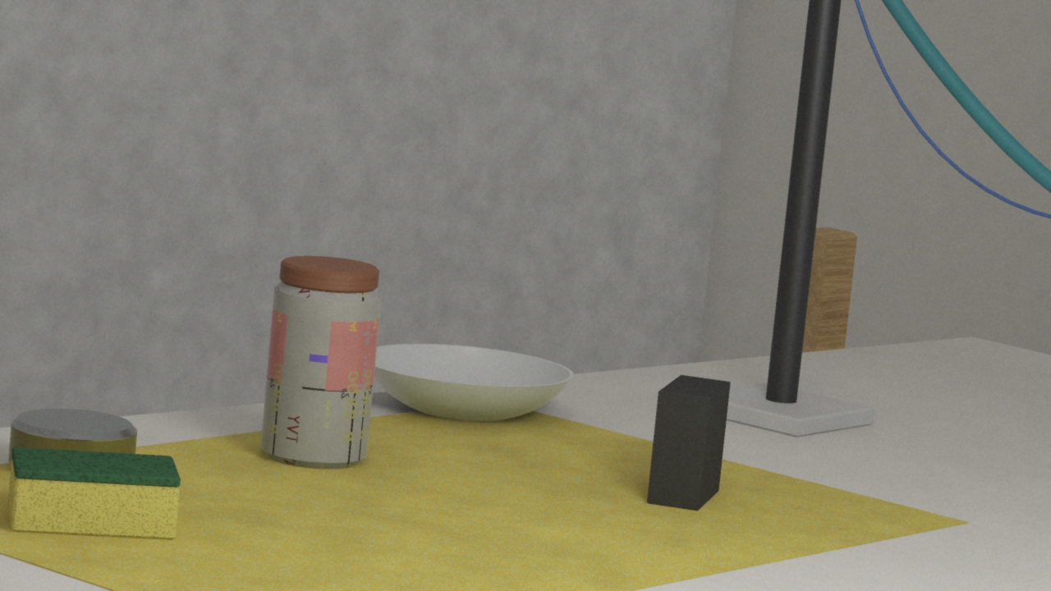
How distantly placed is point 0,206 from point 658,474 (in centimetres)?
274.9

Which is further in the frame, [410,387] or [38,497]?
[410,387]

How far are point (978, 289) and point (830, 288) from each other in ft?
5.755

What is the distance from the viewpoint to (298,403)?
241.6cm

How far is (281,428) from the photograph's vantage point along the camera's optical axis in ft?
7.955

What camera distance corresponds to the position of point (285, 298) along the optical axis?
7.924 ft

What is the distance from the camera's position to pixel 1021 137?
18.152 feet

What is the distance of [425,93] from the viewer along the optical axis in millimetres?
5533

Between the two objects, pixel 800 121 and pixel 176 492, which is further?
pixel 800 121

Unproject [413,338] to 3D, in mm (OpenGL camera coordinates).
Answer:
(-182, -70, -5611)

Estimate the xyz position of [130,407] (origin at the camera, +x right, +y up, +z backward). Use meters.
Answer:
(-0.600, -0.170, -5.243)

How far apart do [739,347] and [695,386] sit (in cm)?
357.8

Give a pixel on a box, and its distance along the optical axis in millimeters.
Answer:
(688,442), 2406 millimeters

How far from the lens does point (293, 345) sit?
7.916 feet

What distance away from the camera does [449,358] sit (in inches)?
108.56

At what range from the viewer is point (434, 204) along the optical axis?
5.590 m

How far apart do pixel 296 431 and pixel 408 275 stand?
10.374ft

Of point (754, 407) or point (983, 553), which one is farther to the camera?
point (754, 407)

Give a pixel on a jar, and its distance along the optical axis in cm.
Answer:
[321, 363], 241.0 cm
